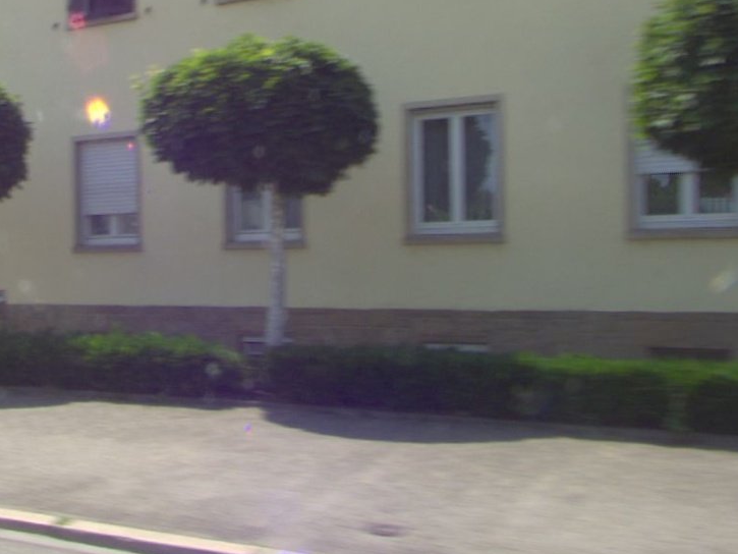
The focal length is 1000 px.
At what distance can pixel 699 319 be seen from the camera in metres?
11.3

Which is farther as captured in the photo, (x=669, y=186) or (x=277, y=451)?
(x=669, y=186)

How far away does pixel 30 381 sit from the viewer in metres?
10.3

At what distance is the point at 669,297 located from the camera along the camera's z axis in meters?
11.4

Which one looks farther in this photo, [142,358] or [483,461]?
[142,358]

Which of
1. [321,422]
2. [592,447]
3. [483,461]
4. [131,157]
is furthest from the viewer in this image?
[131,157]

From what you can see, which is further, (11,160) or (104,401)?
(11,160)

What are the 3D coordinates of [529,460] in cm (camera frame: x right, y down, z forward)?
(110, 125, 740)

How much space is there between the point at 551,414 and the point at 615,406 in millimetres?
490

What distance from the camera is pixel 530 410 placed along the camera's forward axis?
8.52m

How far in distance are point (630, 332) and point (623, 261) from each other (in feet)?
2.43

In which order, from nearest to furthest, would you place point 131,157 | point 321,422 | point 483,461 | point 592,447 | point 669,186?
point 483,461, point 592,447, point 321,422, point 669,186, point 131,157

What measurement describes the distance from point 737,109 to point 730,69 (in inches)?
12.4

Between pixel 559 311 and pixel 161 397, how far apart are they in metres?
4.71

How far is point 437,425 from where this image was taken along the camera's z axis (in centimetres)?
871

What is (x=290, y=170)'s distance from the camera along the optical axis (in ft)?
32.3

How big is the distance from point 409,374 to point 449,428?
55cm

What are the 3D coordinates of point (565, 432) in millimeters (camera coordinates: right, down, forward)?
(1509, 1188, 8379)

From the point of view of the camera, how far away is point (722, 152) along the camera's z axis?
8441 mm

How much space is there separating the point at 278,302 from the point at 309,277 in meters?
2.29

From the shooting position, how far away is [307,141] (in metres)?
9.73

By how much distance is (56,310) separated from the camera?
14.3m

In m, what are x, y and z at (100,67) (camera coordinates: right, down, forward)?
(-3.83, -2.90, 13.90)
